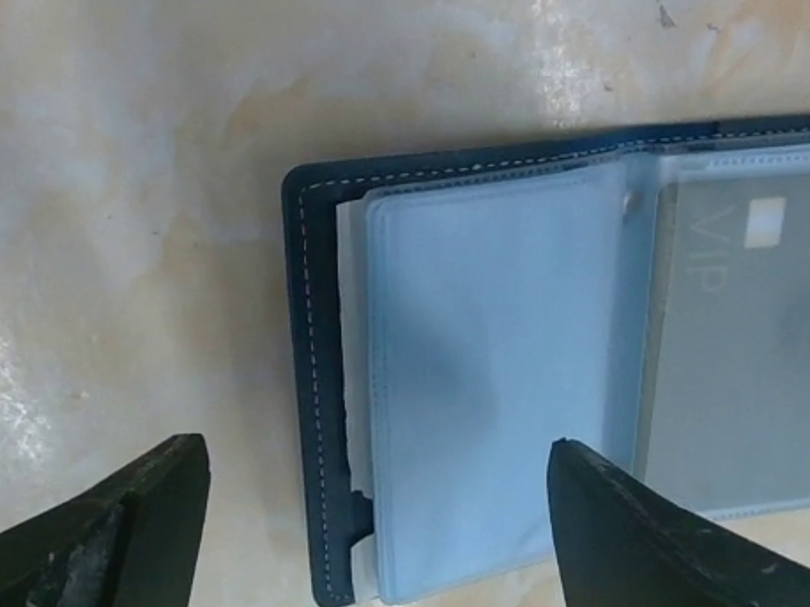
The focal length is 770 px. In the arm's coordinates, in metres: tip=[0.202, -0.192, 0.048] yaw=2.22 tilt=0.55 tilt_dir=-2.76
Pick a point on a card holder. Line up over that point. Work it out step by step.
Card holder: pixel (511, 200)
Going straight down, the gripper lands at: (365, 443)
Gap right in the picture ≈ 0.029 m
Gap up in the picture ≈ 0.048 m
Picture right, in the arm's axes = (cos(yaw), sin(yaw)) = (cos(2.22), sin(2.22)) = (-0.605, 0.797)
Picture up, in the arm's axes = (-sin(yaw), cos(yaw)) = (-0.797, -0.605)
Move = gap right × picture right + gap up × picture up = 0.029 × (-0.605, 0.797) + 0.048 × (-0.797, -0.605) = (-0.056, -0.006) m
New position = tip + move = (0.202, -0.192) + (-0.056, -0.006) = (0.146, -0.198) m
Distance to move = √((-0.056)² + (-0.006)²) = 0.056 m
Lined up before moving (within 0.02 m)? 0.056 ≥ 0.02, so no
